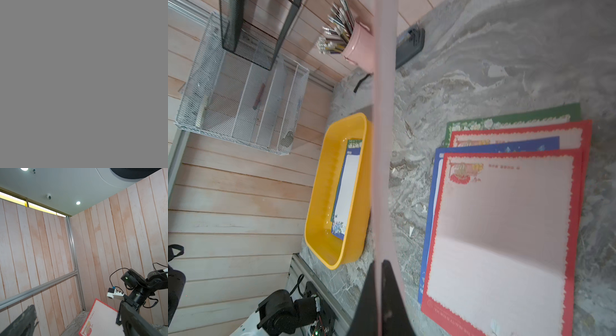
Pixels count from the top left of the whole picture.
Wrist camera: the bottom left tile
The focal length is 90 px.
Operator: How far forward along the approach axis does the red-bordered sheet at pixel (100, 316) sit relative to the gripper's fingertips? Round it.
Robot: 20 cm
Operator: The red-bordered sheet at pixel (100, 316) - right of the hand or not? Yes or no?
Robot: yes
